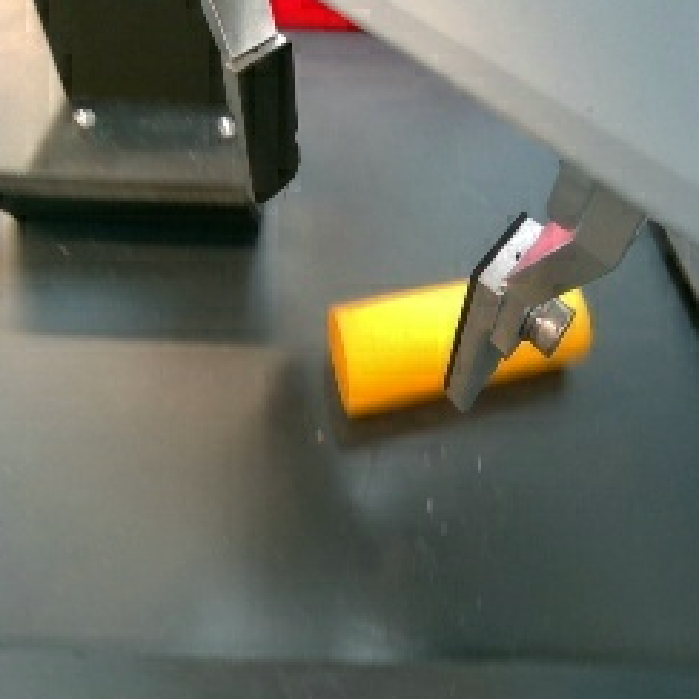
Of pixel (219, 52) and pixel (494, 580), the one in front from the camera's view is pixel (494, 580).
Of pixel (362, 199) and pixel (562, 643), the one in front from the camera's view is pixel (562, 643).
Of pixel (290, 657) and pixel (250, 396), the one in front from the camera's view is pixel (290, 657).
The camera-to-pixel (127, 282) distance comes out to 20 cm.
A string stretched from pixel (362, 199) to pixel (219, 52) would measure 10 cm.
